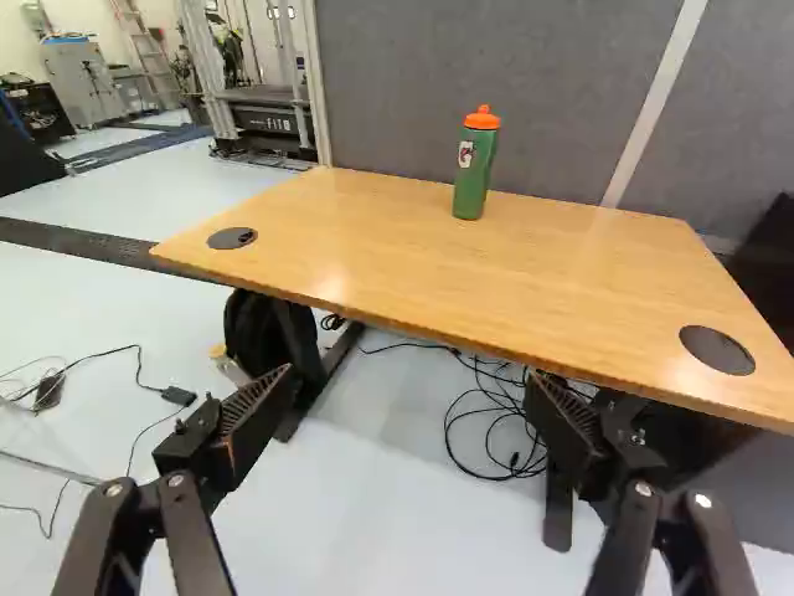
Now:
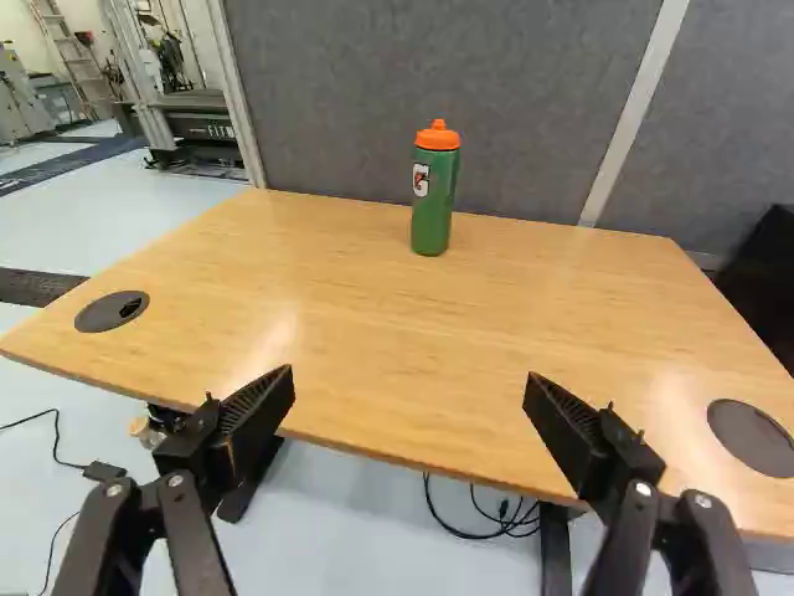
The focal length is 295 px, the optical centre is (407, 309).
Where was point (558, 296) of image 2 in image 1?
[572, 252]
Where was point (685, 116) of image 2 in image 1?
[699, 110]
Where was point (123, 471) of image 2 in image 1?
[193, 397]
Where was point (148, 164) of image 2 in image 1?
[212, 151]
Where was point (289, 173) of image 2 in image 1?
[353, 154]
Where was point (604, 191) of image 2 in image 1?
[625, 176]
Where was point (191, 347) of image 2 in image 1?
[292, 262]
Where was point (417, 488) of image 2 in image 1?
[438, 435]
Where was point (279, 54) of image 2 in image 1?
[356, 53]
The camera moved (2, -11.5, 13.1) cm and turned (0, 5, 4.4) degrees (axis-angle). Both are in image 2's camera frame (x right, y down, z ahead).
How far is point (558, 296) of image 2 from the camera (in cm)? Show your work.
In image 1: (572, 252)
Lens distortion: small
With the camera's turn undone = (572, 252) rotated by (0, -5, -4.4) degrees = (535, 243)
Disparity in y = 243 - 296 = -53 px
Pixels from centre = 243 - 309 = -66 px
Depth = (focal length * move down - pixels from centre * move ahead) / disparity = (295 * (-11.5) - (-66) * 13.1) / (-53) = (-3392.5 - (-864.6)) / (-53) = -2527.9 / (-53) = 47.7 cm
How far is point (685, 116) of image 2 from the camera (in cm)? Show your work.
In image 1: (699, 110)
Lens distortion: too large to triangulate
Depth ≈ 54.7 cm
